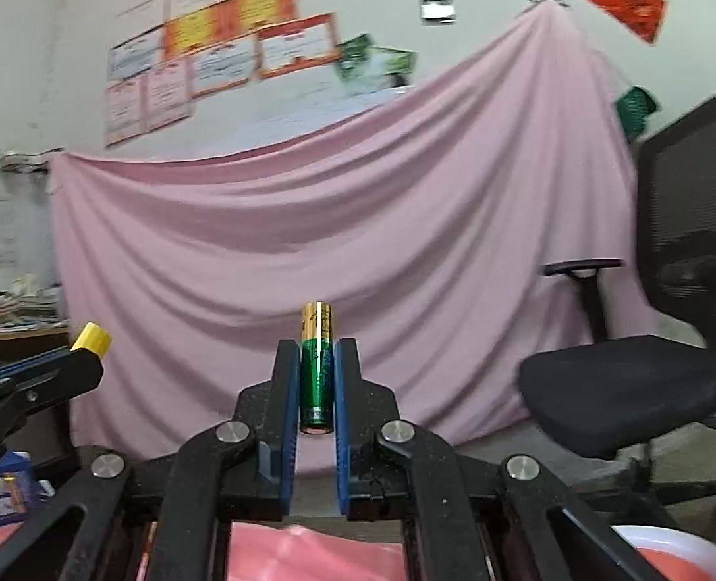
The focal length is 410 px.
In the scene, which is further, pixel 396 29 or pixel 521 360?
pixel 396 29

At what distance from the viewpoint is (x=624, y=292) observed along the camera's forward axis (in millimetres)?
891

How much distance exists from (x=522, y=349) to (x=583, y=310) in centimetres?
18.5

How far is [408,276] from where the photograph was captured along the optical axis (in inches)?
40.38

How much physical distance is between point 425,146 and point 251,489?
105.9 cm

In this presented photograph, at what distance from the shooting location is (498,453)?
41.50 inches

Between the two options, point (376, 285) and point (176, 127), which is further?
point (176, 127)

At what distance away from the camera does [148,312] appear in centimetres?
108.9

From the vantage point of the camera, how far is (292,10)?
1100mm

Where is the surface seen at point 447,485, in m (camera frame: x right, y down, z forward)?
(0.017, 0.036, 0.066)

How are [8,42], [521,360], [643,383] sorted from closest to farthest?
[643,383] → [521,360] → [8,42]

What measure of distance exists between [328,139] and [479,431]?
883 mm

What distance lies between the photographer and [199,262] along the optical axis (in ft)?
3.603

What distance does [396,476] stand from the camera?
73 mm

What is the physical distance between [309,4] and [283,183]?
656 mm

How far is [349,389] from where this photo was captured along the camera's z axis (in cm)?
9.5

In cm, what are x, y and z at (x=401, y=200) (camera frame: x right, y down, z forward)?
(11.6, -23.5, 104.4)
